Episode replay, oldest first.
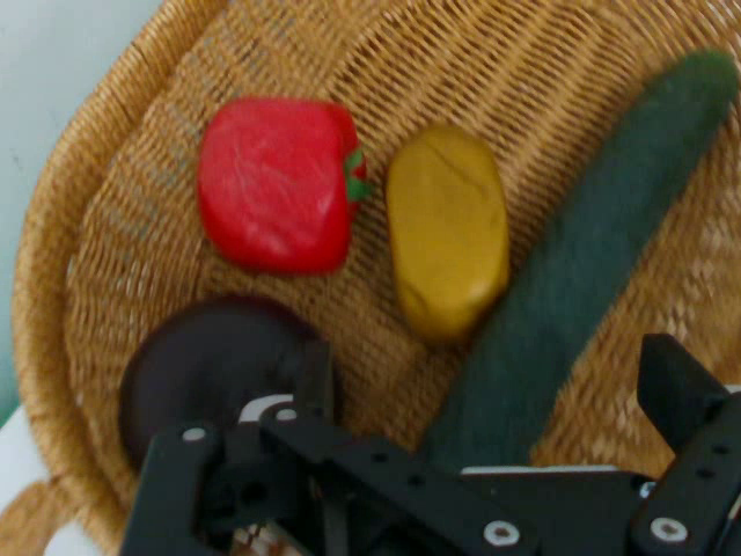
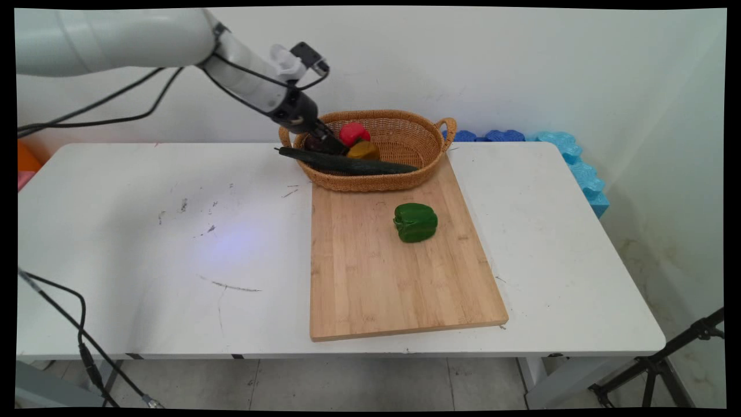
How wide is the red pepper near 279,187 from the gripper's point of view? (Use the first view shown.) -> 7.1 cm
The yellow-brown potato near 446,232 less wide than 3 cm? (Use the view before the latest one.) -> no
